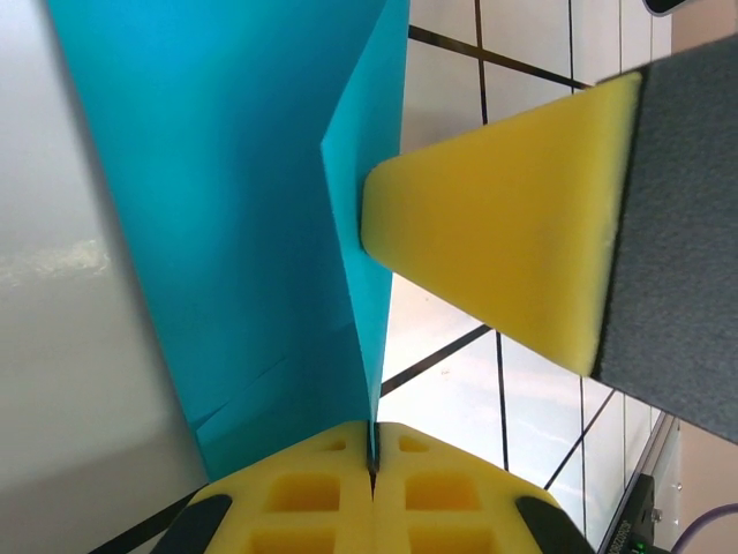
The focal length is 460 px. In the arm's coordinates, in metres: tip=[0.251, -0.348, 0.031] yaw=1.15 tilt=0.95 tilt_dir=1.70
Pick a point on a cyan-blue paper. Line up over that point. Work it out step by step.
Cyan-blue paper: at (242, 115)
Where the gripper would land: (321, 428)
Error right in the picture ≈ -0.018 m
Error up in the picture ≈ 0.067 m
Picture right, in the arm's axes = (cos(yaw), sin(yaw)) = (cos(1.15), sin(1.15)) = (0.408, 0.913)
Picture up, in the arm's axes = (-sin(yaw), cos(yaw)) = (-0.913, 0.408)
Move = error right × picture right + error up × picture up = -0.018 × (0.408, 0.913) + 0.067 × (-0.913, 0.408) = (-0.069, 0.011) m
Goal = tip + move = (0.251, -0.348) + (-0.069, 0.011) = (0.182, -0.337) m
Distance to move = √((-0.069)² + 0.011²) = 0.070 m
Lined up already (within 0.02 m)? 0.070 ≥ 0.02, so no
